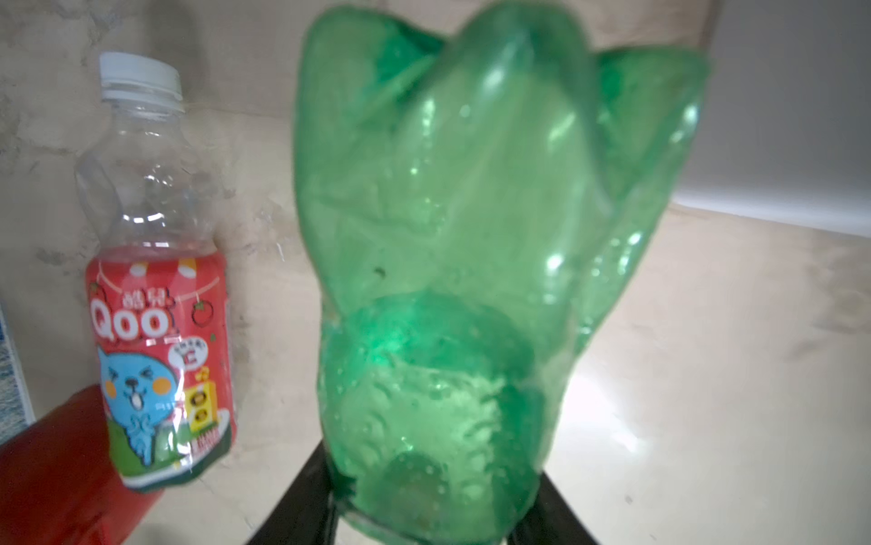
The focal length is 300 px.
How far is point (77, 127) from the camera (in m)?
0.180
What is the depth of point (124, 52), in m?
0.172
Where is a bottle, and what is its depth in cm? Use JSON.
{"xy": [155, 282], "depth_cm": 14.3}
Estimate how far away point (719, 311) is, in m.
0.219
